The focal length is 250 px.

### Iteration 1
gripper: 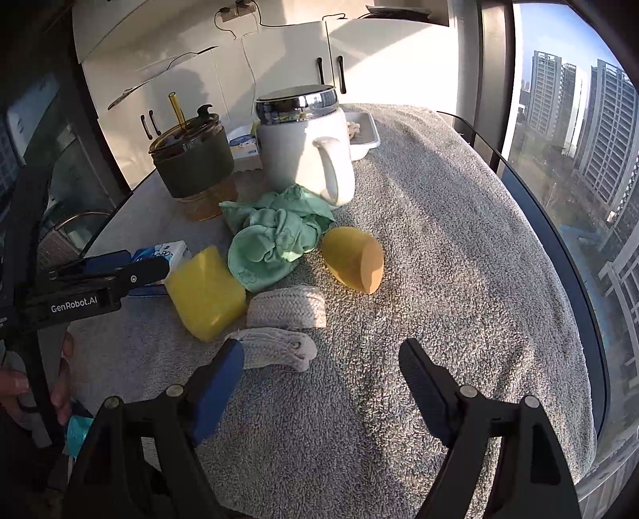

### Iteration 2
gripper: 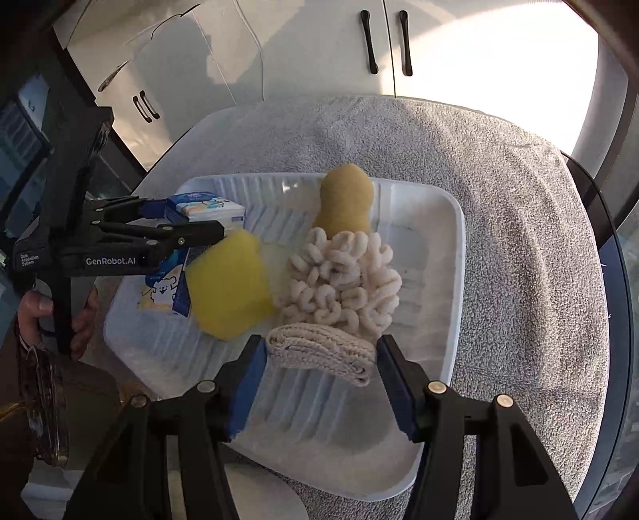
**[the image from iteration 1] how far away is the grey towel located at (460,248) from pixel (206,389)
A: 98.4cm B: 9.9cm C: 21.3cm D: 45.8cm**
C

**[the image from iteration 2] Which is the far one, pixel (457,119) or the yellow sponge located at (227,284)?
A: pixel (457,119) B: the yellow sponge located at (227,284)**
A

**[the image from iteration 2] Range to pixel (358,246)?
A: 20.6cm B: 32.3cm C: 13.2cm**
C

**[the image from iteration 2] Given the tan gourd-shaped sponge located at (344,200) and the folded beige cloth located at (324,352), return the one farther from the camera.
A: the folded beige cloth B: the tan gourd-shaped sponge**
B

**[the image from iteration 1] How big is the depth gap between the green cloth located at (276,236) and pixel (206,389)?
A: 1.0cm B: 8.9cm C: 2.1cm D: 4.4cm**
B

